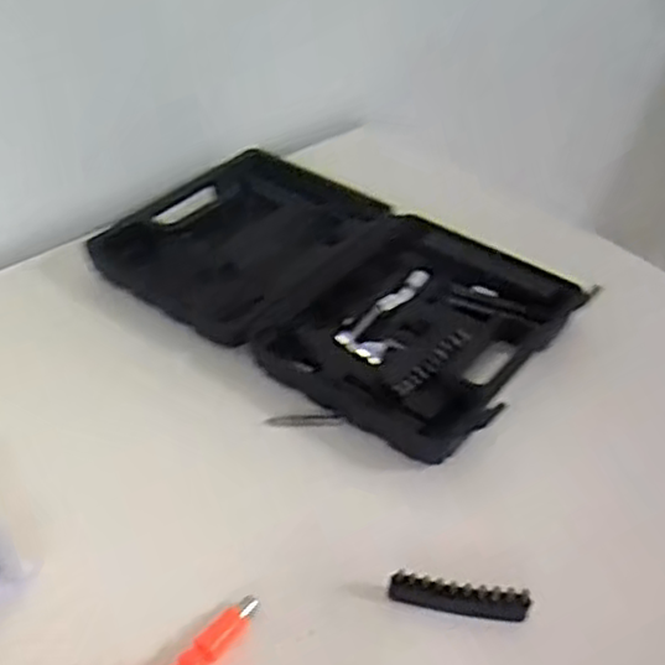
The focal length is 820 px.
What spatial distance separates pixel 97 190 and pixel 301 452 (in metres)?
0.711

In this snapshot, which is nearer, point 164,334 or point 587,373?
point 164,334

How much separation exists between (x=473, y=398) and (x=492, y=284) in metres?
0.125

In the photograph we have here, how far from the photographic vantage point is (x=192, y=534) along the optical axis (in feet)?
1.587

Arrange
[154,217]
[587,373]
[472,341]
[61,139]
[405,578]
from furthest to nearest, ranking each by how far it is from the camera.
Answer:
[61,139] → [587,373] → [154,217] → [472,341] → [405,578]

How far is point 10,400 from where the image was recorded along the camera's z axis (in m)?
0.566

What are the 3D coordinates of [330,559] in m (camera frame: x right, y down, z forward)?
(-0.001, 0.131, 0.469)

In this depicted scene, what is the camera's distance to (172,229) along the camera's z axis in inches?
26.24

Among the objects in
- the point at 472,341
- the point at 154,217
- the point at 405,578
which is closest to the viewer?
the point at 405,578

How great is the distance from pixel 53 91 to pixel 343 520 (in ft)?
2.682

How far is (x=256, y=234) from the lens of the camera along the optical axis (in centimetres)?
67.3

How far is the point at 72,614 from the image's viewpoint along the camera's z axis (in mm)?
442

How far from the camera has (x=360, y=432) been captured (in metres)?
0.534

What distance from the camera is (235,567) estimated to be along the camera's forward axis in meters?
0.467

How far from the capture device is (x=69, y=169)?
109.0cm

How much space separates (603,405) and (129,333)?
0.467m

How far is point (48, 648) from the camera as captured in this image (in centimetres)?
42.6

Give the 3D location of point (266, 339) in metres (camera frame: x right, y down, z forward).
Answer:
(-0.046, 0.005, 0.572)

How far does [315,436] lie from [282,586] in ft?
0.360

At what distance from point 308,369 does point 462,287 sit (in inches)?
5.76

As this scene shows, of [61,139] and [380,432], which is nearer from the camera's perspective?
[380,432]

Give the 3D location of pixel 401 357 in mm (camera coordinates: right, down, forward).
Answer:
(49, 18, 581)
